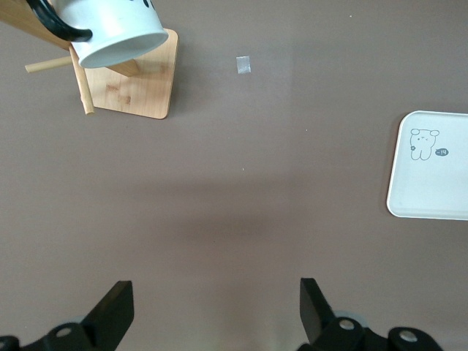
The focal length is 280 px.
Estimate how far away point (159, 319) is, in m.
0.63
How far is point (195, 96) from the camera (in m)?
0.54
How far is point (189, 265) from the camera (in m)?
0.61
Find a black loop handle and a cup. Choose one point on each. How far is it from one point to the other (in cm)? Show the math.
Black loop handle: at (77, 33), depth ≈ 23.9 cm
Cup: at (110, 32), depth ≈ 24.9 cm
Difference across the image ≈ 2.4 cm
Depth difference = 24.9 - 23.9 = 1.0 cm
Distance = √(difference across the image² + depth difference²) = √(2.4² + 1.0²) = 2.6 cm
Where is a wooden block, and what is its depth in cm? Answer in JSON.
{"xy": [142, 94], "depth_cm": 53.0}
